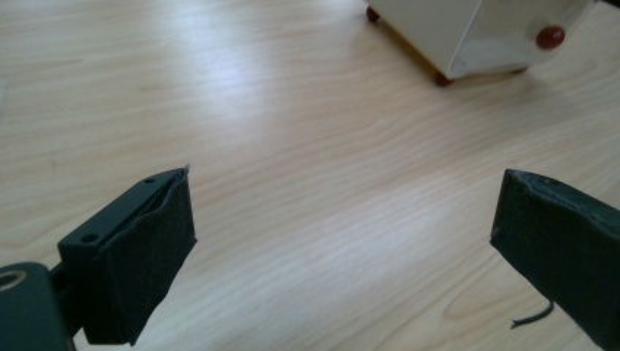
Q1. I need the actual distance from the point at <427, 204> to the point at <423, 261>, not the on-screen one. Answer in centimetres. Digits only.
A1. 3.9

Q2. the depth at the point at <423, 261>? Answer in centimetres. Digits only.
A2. 17.0

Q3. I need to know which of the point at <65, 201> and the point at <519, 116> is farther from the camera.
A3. point at <519, 116>

